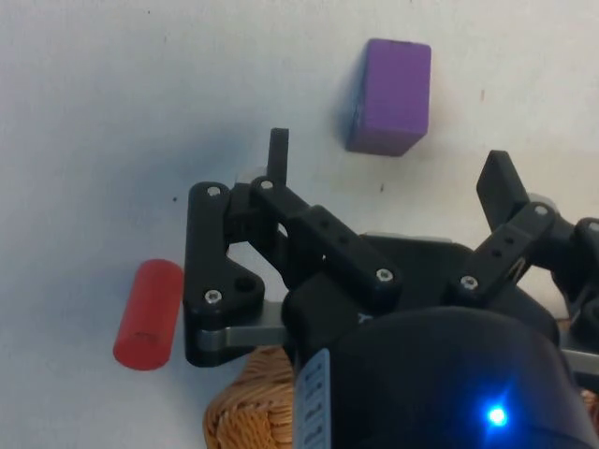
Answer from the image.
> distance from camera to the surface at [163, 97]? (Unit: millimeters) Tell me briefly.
The depth of the surface at [163, 97] is 273 millimeters.
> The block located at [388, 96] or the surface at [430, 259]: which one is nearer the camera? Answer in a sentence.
The nearer to the camera, of the block located at [388, 96] and the surface at [430, 259], is the surface at [430, 259].
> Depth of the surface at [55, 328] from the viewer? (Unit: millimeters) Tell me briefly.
The depth of the surface at [55, 328] is 375 millimeters.
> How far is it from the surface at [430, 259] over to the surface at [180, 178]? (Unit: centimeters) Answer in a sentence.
Measured point to point, the surface at [430, 259] and the surface at [180, 178] are 18.4 centimeters apart.
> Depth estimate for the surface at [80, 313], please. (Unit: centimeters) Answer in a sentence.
Measured from the camera, the surface at [80, 313] is 36.6 centimeters away.
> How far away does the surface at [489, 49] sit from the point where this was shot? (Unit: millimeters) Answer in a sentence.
Relative to the camera, the surface at [489, 49] sits at a depth of 259 millimeters.
